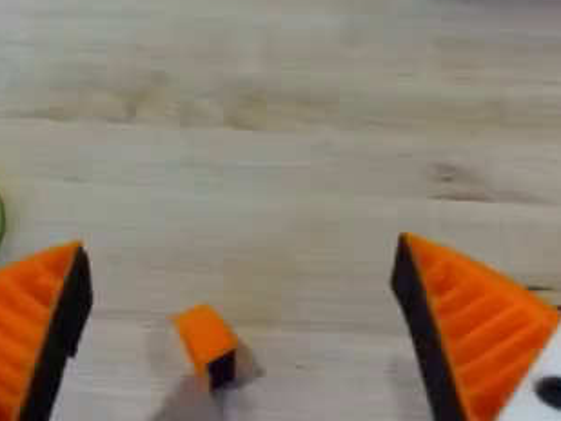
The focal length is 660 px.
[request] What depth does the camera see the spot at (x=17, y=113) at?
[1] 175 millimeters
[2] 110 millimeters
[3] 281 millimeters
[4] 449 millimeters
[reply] 4
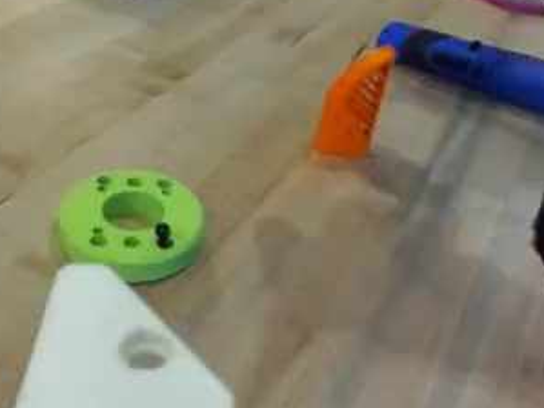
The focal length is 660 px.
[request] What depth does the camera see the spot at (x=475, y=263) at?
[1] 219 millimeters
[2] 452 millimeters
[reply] 2
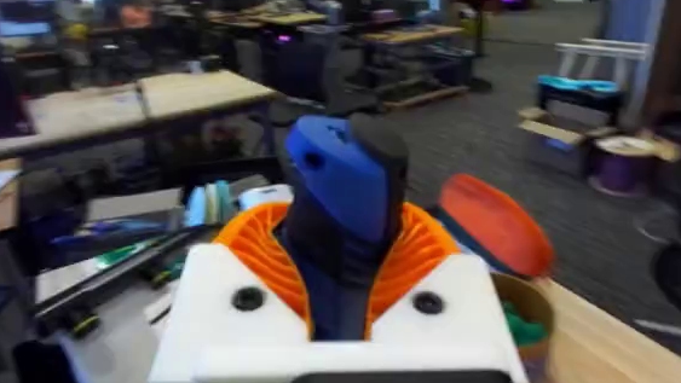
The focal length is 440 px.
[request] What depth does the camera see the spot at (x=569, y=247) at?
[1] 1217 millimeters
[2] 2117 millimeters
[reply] 2
